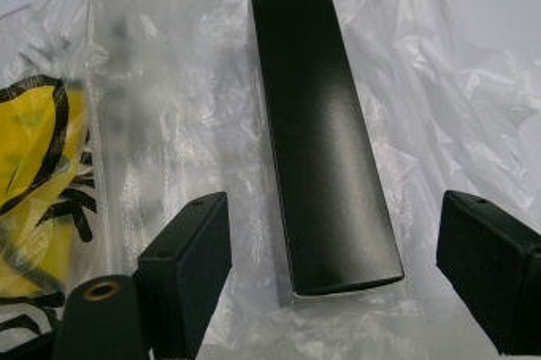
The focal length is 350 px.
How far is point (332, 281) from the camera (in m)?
0.137
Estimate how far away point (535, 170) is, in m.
0.264
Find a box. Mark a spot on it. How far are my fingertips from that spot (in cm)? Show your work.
Where the fingertips would meet: at (332, 210), depth ≈ 11.2 cm
Box: at (319, 143), depth ≈ 16.0 cm
Forward = object depth - fingertip depth = 16.0 - 11.2 = 4.8 cm
Right of the fingertips ≈ -0.2 cm
Down from the fingertips ≈ -2.8 cm
Distance = √(forward² + right² + down²) = √(4.8² + (-0.2)² + (-2.8)²) = 5.6 cm
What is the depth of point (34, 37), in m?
0.179
